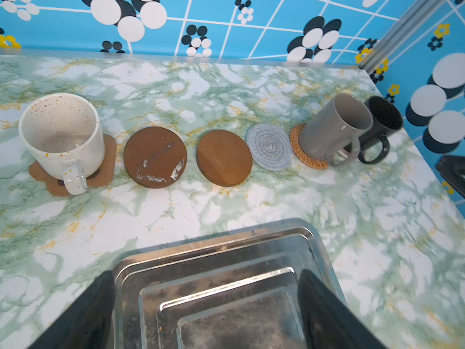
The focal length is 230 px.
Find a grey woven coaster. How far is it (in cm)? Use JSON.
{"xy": [268, 142], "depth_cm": 48.9}
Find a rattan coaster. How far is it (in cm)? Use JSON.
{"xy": [317, 164], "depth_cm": 49.4}
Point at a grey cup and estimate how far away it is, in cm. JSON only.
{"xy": [343, 121], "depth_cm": 40.5}
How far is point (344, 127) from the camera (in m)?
0.409
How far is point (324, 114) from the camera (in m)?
0.437
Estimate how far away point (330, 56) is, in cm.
71.4
